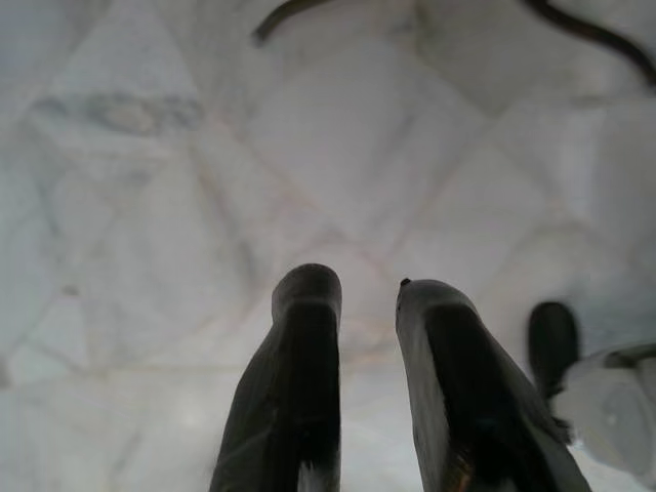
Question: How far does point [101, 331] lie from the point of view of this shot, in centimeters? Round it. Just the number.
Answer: 76

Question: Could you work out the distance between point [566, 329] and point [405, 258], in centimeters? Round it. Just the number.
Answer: 24

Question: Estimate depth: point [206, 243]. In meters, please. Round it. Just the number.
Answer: 0.71

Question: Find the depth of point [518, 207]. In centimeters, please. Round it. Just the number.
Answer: 61

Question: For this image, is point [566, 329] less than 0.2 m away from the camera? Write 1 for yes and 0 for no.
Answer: 0

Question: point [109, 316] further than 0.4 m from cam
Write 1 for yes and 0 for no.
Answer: 1

